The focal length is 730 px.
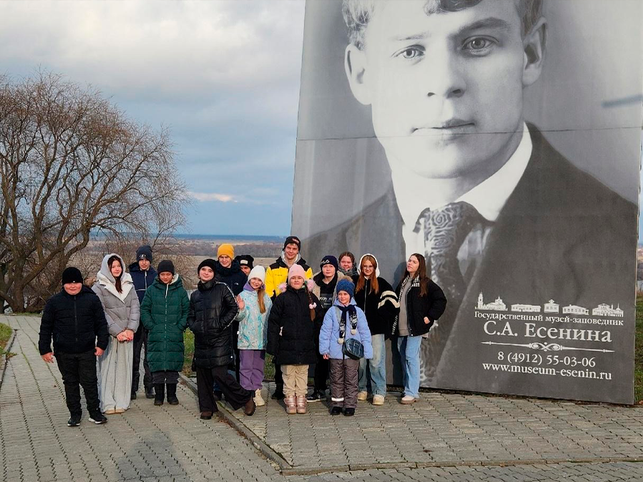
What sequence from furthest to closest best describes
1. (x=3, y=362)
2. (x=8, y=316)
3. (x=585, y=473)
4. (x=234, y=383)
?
1. (x=8, y=316)
2. (x=3, y=362)
3. (x=234, y=383)
4. (x=585, y=473)

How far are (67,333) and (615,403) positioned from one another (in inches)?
238

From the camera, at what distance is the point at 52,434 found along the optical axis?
23.6 feet

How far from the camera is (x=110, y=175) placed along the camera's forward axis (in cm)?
2950

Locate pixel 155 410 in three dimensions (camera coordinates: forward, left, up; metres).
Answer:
(8.23, 1.87, -1.92)

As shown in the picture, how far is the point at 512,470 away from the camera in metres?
5.93

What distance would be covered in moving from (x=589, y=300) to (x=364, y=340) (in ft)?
8.73

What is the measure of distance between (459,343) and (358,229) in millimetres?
1997

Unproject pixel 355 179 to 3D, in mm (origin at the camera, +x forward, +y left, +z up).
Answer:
(9820, -456, 835)

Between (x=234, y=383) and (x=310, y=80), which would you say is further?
(x=310, y=80)

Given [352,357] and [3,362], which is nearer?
[352,357]

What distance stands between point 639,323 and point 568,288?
7.23m

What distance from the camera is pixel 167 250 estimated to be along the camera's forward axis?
30.3 meters

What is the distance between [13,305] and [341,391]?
2649 centimetres

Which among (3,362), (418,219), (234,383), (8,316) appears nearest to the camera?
(234,383)

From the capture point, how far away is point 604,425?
7352 millimetres

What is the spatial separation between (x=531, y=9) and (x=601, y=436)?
16.7ft

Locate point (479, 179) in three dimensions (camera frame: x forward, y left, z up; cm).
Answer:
(906, -196, 77)

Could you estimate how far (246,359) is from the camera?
8266mm

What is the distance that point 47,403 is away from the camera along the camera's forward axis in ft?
28.7

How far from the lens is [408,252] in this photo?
30.9 ft

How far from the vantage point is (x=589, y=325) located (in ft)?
27.4

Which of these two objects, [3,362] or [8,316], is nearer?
[3,362]
